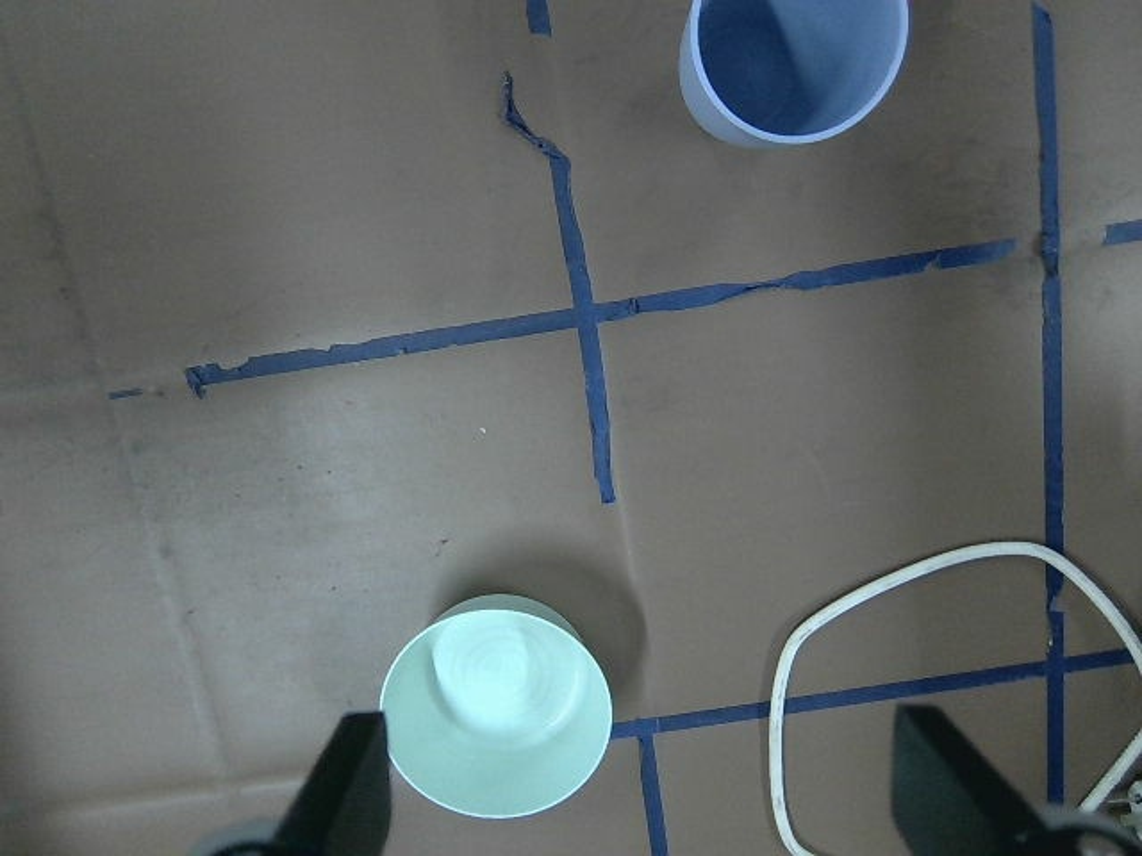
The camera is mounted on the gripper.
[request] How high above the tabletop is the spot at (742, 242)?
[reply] It's 0.0 cm up.
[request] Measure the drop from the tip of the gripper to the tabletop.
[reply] The drop is 27.8 cm.
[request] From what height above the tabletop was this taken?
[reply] It's 41.9 cm up.
